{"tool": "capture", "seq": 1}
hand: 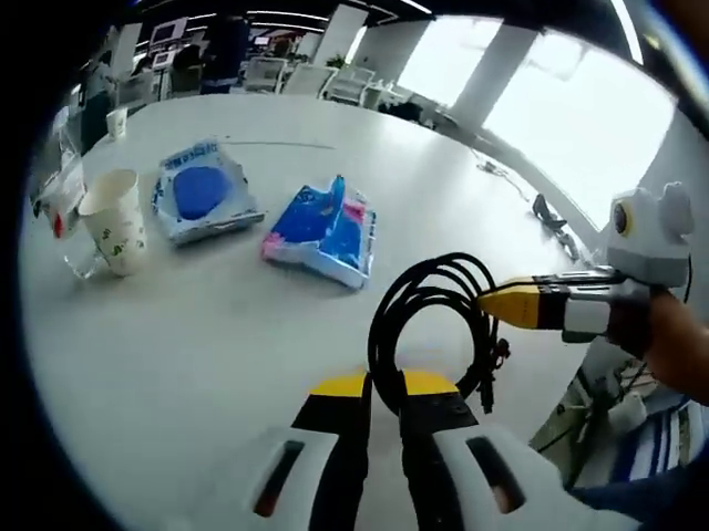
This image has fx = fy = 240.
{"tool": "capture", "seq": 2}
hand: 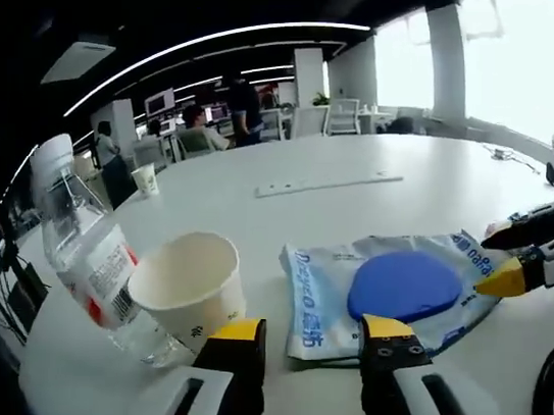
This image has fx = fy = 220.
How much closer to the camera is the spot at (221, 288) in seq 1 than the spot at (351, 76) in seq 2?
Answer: 4182 millimetres
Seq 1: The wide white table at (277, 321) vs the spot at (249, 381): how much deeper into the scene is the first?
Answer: 38 millimetres
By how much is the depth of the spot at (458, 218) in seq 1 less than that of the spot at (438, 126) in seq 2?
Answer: 1496 millimetres
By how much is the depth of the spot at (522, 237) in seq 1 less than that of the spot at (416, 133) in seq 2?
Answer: 1663 millimetres
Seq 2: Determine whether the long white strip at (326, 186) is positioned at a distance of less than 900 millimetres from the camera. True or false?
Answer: true
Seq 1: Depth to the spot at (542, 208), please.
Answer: 758 millimetres
